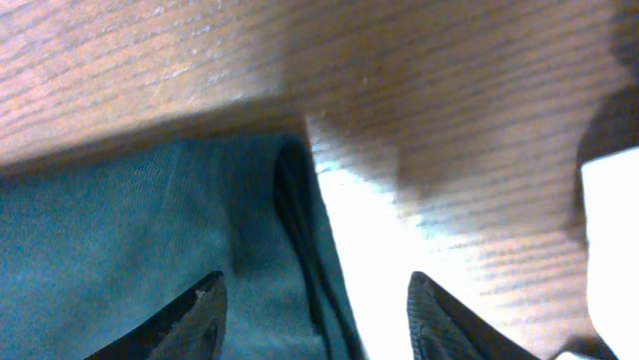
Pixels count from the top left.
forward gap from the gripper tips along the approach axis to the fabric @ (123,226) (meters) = 0.031
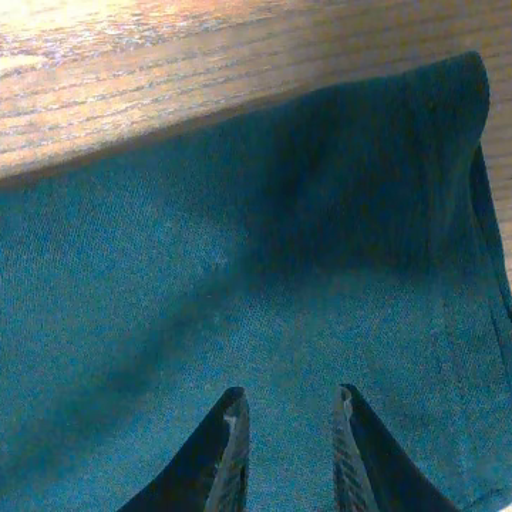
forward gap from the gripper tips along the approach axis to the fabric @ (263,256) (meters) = 0.068
